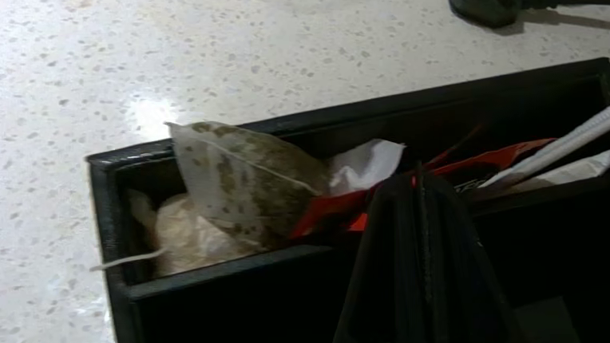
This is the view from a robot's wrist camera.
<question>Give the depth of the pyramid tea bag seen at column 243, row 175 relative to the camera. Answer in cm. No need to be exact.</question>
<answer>14 cm.</answer>
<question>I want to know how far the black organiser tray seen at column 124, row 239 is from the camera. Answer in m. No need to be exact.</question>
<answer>0.15 m.</answer>
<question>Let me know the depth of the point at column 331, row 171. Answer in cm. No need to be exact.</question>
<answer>16 cm.</answer>
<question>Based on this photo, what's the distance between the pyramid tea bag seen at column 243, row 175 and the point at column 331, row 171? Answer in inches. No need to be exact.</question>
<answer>1 in.</answer>
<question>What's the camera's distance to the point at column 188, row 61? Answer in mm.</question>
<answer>284 mm.</answer>
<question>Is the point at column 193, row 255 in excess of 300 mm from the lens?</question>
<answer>No.</answer>
